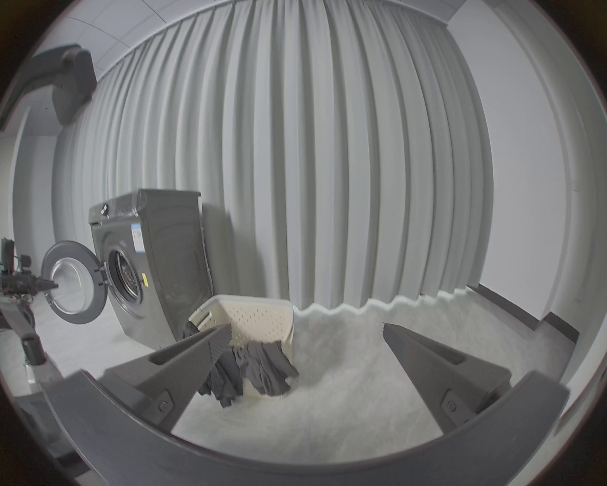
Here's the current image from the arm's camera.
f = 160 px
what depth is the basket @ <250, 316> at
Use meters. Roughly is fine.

The basket @ <250, 316> sits about 0.69 m away.

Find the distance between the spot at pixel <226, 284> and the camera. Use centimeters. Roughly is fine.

Approximately 110 cm.

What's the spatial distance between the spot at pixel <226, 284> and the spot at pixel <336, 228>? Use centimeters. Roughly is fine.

I get 86 cm.

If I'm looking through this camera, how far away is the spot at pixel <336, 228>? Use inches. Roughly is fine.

It's roughly 39 in from the lens.

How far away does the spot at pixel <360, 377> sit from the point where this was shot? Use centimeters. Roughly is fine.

Looks like 60 cm.

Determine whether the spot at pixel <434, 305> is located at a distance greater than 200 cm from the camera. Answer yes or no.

No

